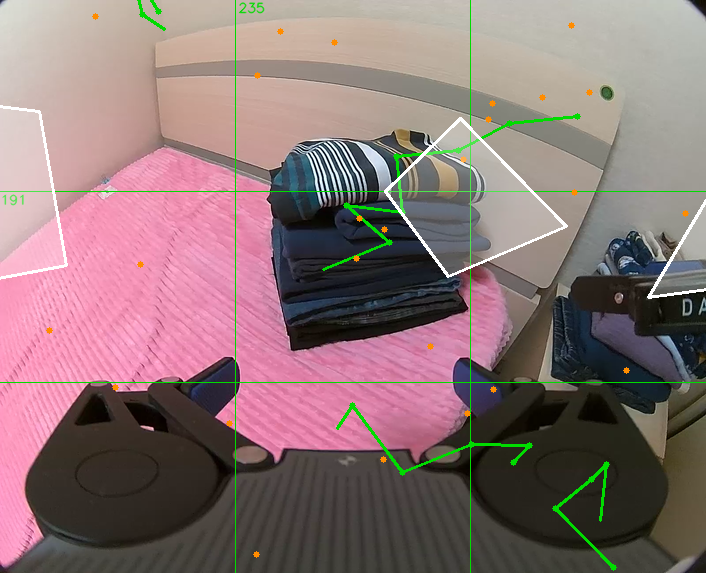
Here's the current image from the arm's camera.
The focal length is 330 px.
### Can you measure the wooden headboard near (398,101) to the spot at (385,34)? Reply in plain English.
Just about 15.6 cm.

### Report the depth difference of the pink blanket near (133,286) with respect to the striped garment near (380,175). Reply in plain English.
23.4 cm behind.

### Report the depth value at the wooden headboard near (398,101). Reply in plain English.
It's roughly 60.5 cm from the lens.

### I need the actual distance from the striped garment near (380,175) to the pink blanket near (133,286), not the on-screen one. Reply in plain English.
~63.4 cm

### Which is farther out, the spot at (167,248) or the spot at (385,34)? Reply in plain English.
That would be the spot at (167,248).

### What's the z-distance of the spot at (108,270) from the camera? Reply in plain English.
Its depth is about 70.6 cm.

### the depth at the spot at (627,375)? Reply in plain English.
Approximately 41.7 cm.

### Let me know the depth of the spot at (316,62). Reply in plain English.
Maybe 62.6 cm.

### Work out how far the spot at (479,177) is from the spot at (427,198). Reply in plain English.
They're about 10.4 cm apart.

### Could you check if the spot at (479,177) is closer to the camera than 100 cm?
yes

